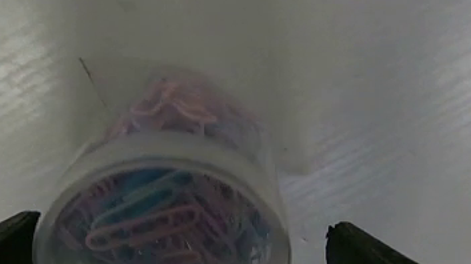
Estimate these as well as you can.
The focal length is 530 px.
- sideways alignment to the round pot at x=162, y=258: 0.4 centimeters to the left.
